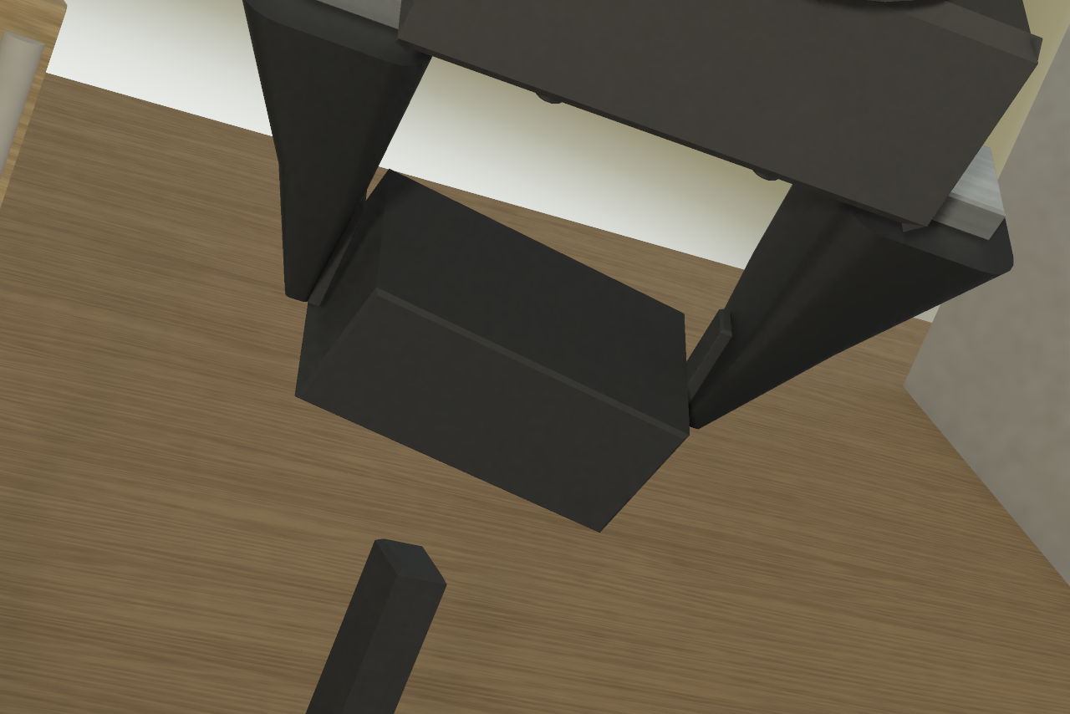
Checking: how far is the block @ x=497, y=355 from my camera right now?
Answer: about 36.5 cm
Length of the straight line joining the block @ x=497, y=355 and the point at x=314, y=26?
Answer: about 6.5 cm
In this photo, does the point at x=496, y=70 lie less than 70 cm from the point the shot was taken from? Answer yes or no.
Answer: yes
